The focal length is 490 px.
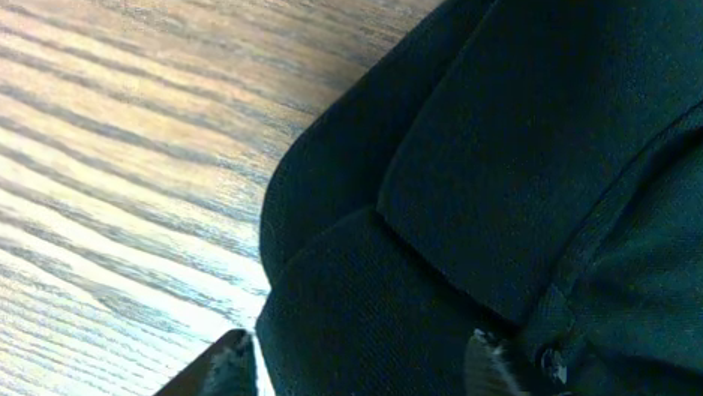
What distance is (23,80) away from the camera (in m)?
0.156

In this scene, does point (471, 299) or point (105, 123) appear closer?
point (471, 299)

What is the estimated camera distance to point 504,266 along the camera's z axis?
4.82 inches

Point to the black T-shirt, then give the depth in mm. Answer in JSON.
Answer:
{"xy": [538, 168], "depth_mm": 122}

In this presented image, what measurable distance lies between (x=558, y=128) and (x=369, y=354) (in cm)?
7.3

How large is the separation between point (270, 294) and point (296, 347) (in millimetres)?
15

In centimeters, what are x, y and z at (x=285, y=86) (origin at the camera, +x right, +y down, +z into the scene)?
(-2.0, -3.5, 15.0)

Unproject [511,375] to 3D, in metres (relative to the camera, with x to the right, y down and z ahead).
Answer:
(0.025, 0.028, 0.076)

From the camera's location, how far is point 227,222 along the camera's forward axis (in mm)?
154

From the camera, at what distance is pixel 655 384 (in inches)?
5.26

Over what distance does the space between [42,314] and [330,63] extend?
0.123 metres

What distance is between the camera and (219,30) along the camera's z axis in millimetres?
150

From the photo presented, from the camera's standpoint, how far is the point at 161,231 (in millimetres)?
155

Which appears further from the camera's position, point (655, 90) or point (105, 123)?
point (105, 123)

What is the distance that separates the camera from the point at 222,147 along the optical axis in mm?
152

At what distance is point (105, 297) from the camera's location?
0.158m

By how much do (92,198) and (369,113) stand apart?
94 millimetres
